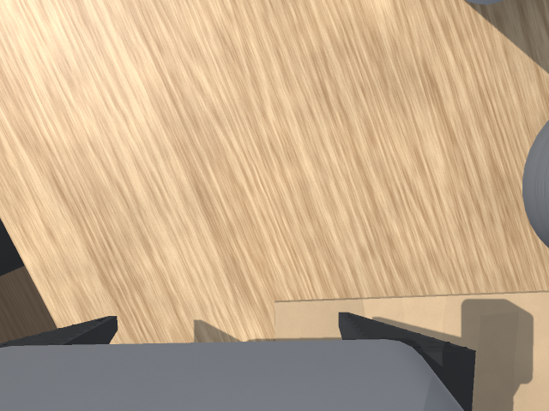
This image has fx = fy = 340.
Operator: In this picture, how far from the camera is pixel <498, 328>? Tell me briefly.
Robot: Approximately 22.8 centimeters.
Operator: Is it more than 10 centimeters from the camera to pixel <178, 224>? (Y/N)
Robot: Y
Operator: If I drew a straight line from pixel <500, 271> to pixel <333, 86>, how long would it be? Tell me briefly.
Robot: Around 16.5 centimeters, point to point.
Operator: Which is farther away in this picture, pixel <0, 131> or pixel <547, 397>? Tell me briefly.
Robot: It would be pixel <547, 397>.
